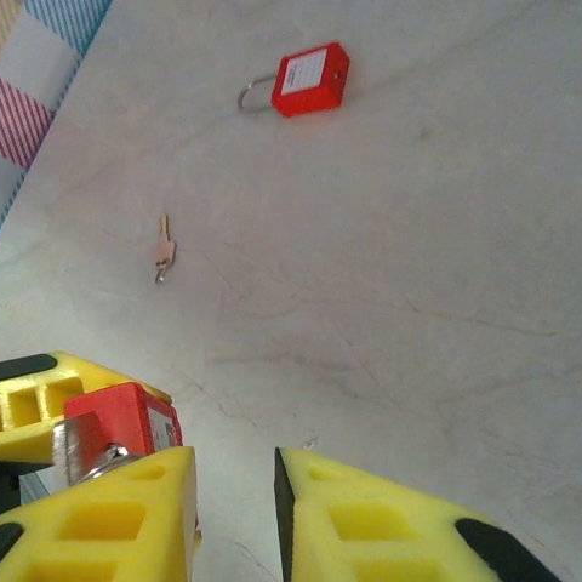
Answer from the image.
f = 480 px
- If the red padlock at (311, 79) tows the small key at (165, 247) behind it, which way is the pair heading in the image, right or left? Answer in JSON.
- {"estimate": "right"}
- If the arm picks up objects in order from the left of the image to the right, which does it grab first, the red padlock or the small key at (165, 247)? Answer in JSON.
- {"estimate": "the small key"}
